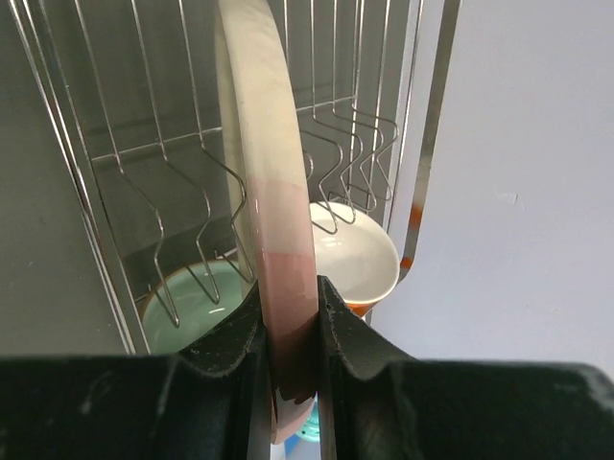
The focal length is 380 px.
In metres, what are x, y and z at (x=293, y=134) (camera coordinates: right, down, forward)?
(-0.003, -0.025, 0.094)

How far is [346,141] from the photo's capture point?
434mm

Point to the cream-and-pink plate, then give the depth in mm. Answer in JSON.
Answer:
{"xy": [251, 144], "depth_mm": 89}

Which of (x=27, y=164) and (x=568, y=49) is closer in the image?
(x=27, y=164)

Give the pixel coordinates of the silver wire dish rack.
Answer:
[126,144]

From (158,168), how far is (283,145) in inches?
8.17

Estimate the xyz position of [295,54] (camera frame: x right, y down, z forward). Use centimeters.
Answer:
(-1.0, -15.8, 32.9)

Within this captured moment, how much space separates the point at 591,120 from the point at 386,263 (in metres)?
0.260

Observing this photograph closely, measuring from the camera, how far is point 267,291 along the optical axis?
9.4 centimetres

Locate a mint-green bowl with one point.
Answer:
[192,292]

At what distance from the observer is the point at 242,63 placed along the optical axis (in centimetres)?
9.2

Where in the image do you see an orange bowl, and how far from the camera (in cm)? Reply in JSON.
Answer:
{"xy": [355, 260], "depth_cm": 37.5}

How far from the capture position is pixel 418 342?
66.0cm

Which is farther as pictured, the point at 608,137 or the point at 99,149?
the point at 608,137

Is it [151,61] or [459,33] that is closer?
[151,61]

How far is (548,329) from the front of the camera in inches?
19.43

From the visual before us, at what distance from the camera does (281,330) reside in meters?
0.097

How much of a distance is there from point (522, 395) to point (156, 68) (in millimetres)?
273

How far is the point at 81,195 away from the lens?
0.239 meters

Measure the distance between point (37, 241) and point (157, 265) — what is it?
0.087m

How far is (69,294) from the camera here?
25.5cm
